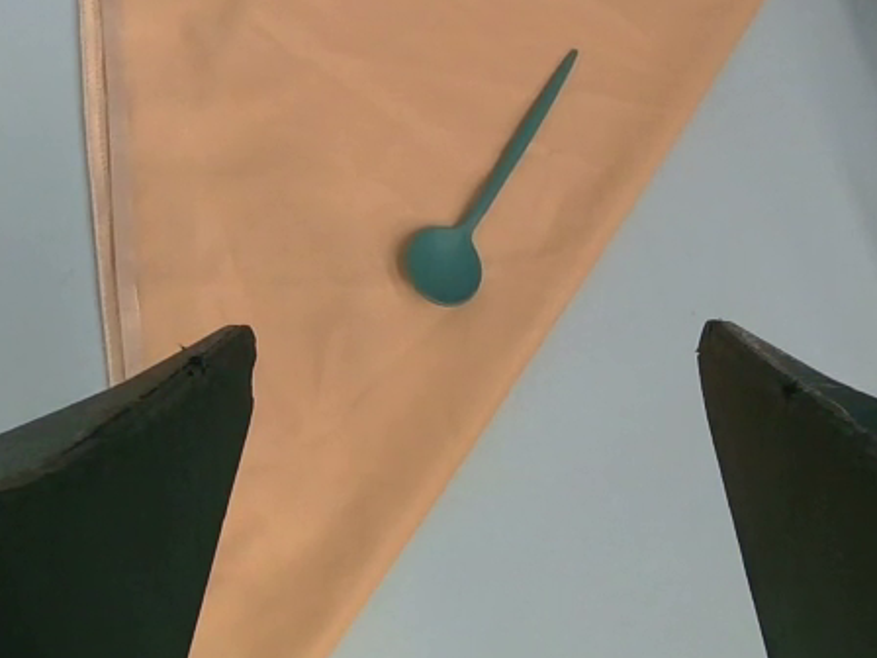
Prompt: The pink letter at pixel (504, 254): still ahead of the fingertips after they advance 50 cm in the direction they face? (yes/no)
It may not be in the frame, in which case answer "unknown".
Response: unknown

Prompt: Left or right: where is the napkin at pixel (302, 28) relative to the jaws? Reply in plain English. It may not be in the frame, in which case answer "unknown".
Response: From the hand's current position, the napkin at pixel (302, 28) is to the left.

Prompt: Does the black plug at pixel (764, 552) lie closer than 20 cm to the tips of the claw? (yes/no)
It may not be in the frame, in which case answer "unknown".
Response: unknown

